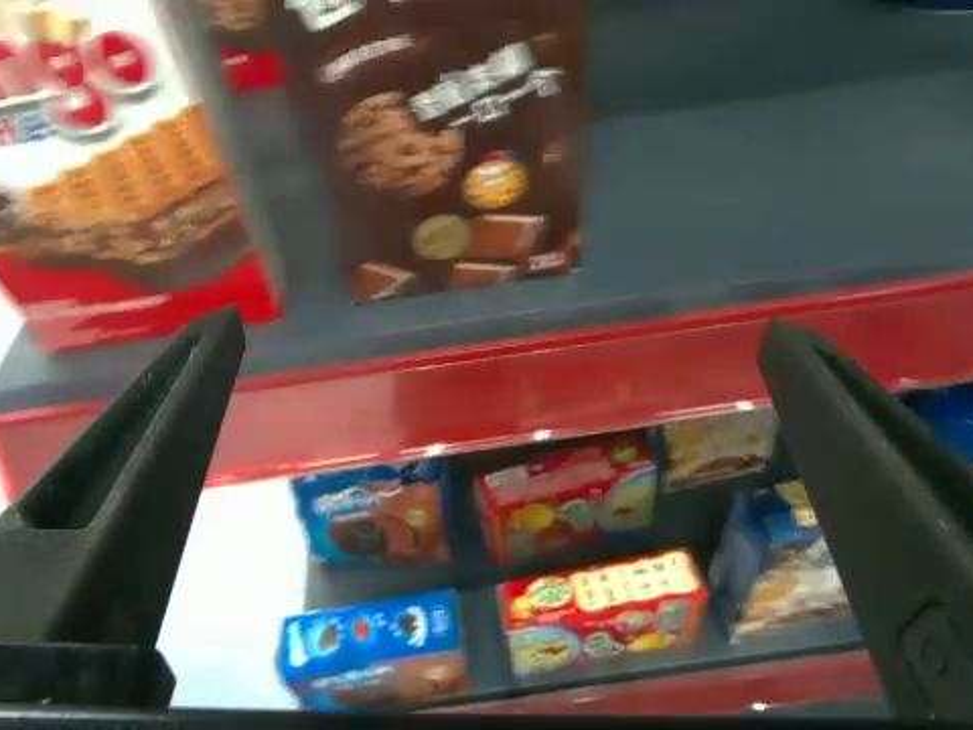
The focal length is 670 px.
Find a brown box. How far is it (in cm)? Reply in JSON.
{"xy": [436, 82], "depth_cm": 19.7}
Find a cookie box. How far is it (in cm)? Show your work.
Location: (613, 609)
Opposite edges: (507, 631), (706, 592)
Size in pixels = sqrt((706 - 507)**2 + (631 - 592)**2) = 203 px
Real size ~ 15.3 cm
Distance from the camera = focal length * real size / size in pixels = 670 * 15.3 / 203 = 50.5 cm
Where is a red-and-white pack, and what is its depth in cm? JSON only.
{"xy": [35, 88], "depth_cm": 18.7}
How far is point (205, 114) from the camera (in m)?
0.20
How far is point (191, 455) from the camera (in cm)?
10.3
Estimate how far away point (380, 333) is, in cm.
24.6
